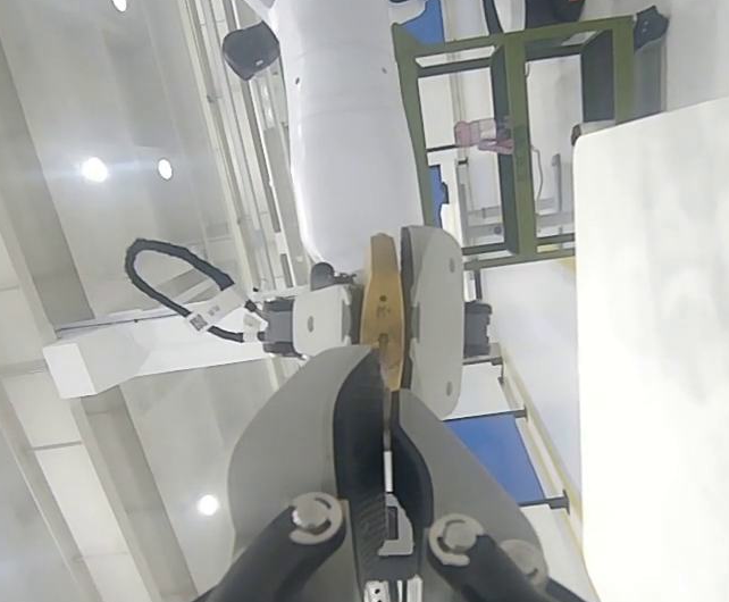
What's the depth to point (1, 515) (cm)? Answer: 317.6 cm
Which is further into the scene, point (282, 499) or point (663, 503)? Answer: point (663, 503)
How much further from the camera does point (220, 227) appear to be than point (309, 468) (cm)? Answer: 544.4 cm
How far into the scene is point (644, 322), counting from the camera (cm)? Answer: 46.5 cm
